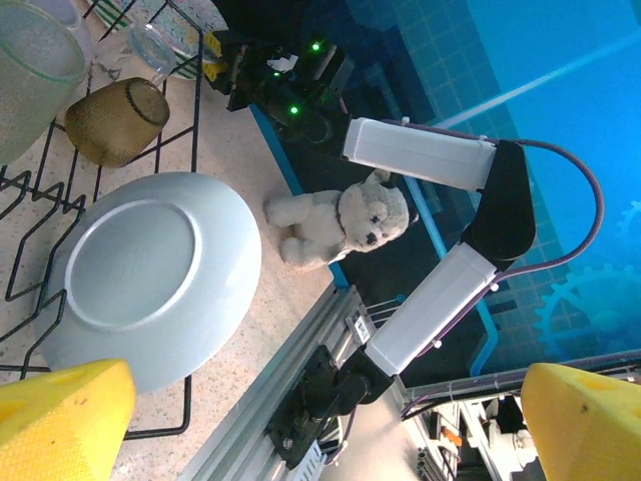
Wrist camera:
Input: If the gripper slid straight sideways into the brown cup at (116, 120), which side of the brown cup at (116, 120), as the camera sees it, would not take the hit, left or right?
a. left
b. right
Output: a.
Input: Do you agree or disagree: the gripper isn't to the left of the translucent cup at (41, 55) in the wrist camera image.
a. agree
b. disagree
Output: a.
